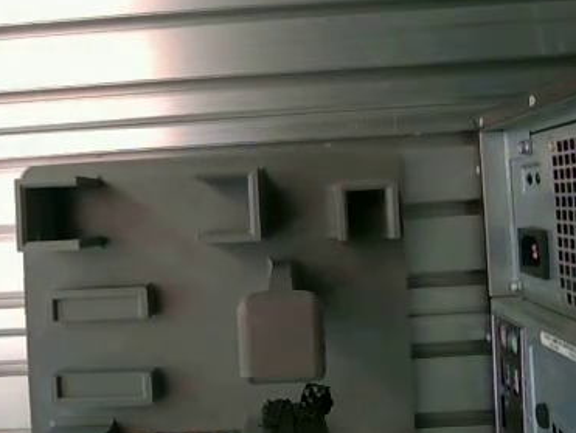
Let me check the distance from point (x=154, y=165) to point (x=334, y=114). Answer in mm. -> approx. 107 mm
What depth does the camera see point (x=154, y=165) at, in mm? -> approx. 348 mm
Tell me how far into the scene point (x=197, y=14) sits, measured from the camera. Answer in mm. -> approx. 352 mm
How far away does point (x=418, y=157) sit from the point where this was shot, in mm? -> approx. 354 mm
